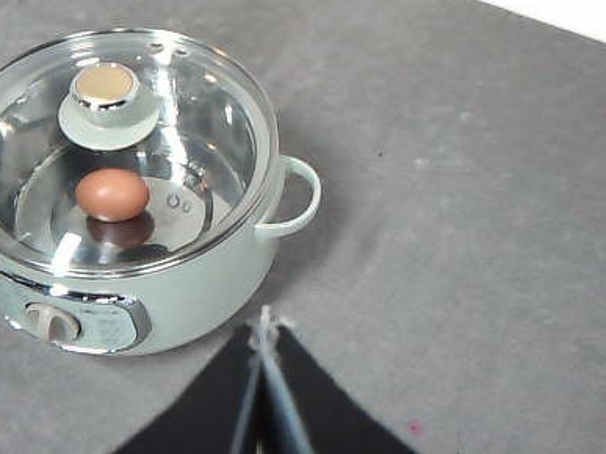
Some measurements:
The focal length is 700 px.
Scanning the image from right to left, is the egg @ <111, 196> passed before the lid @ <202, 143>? No.
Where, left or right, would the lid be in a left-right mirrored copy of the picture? Right.
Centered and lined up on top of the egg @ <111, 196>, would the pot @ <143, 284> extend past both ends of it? Yes.
